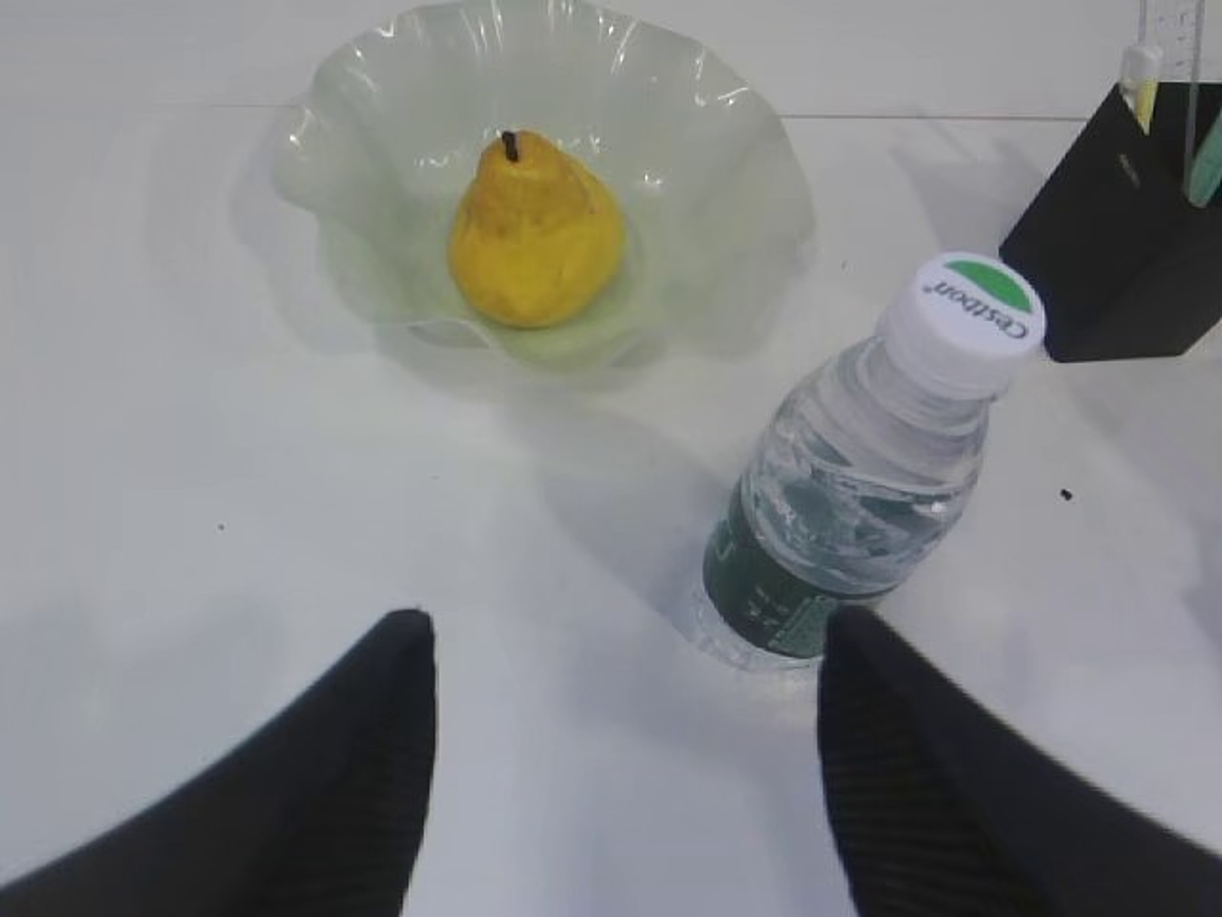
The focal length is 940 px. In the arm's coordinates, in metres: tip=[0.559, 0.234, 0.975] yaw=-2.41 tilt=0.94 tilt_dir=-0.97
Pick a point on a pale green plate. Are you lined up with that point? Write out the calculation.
Pale green plate: pixel (405, 106)
Spot straight below the gripper: (505, 892)
Gap right in the image ≈ -0.067 m
Gap up in the image ≈ 0.314 m
Image right, in the arm's axes = (cos(yaw), sin(yaw)) = (cos(-2.41), sin(-2.41)) = (-0.744, -0.668)
Image up, in the arm's axes = (-sin(yaw), cos(yaw)) = (0.668, -0.744)
Move = gap right × image right + gap up × image up = -0.067 × (-0.744, -0.668) + 0.314 × (0.668, -0.744) = (0.260, -0.189) m
Goal = tip + move = (0.559, 0.234) + (0.260, -0.189) = (0.819, 0.045) m
Length of the move = √(0.260² + (-0.189)²) = 0.321 m
Lined up (within 0.02 m)? 0.321 ≥ 0.02, so no
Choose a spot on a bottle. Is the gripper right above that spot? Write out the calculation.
Bottle: pixel (860, 478)
Spot straight below the gripper: (505, 892)
Gap right in the image ≈ 0.075 m
Gap up in the image ≈ 0.084 m
Image right, in the arm's axes = (cos(yaw), sin(yaw)) = (cos(-2.41), sin(-2.41)) = (-0.744, -0.668)
Image up, in the arm's axes = (-sin(yaw), cos(yaw)) = (0.668, -0.744)
Move = gap right × image right + gap up × image up = 0.075 × (-0.744, -0.668) + 0.084 × (0.668, -0.744) = (0.000, -0.113) m
Goal = tip + move = (0.559, 0.234) + (0.000, -0.113) = (0.559, 0.121) m
Length of the move = √(0.000² + (-0.113)²) = 0.113 m
Lined up (within 0.02 m)? 0.113 ≥ 0.02, so no
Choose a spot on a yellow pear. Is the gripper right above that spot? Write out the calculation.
Yellow pear: pixel (537, 243)
Spot straight below the gripper: (505, 892)
Gap right in the image ≈ -0.006 m (as if seen from straight overhead; perspective puts the point's pixel right of the landing spot)
Gap up in the image ≈ 0.218 m
Image right, in the arm's axes = (cos(yaw), sin(yaw)) = (cos(-2.41), sin(-2.41)) = (-0.744, -0.668)
Image up, in the arm's axes = (-sin(yaw), cos(yaw)) = (0.668, -0.744)
Move = gap right × image right + gap up × image up = -0.006 × (-0.744, -0.668) + 0.218 × (0.668, -0.744) = (0.150, -0.158) m
Goal = tip + move = (0.559, 0.234) + (0.150, -0.158) = (0.709, 0.076) m
Length of the move = √(0.150² + (-0.158)²) = 0.218 m
Lined up (within 0.02 m)? 0.218 ≥ 0.02, so no
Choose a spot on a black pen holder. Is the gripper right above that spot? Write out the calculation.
Black pen holder: pixel (1121, 258)
Spot straight below the gripper: (505, 892)
Gap right in the image ≈ 0.236 m
Gap up in the image ≈ 0.236 m
Image right, in the arm's axes = (cos(yaw), sin(yaw)) = (cos(-2.41), sin(-2.41)) = (-0.744, -0.668)
Image up, in the arm's axes = (-sin(yaw), cos(yaw)) = (0.668, -0.744)
Move = gap right × image right + gap up × image up = 0.236 × (-0.744, -0.668) + 0.236 × (0.668, -0.744) = (-0.018, -0.333) m
Goal = tip + move = (0.559, 0.234) + (-0.018, -0.333) = (0.541, -0.099) m
Length of the move = √((-0.018)² + (-0.333)²) = 0.333 m
Lined up (within 0.02 m)? 0.333 ≥ 0.02, so no
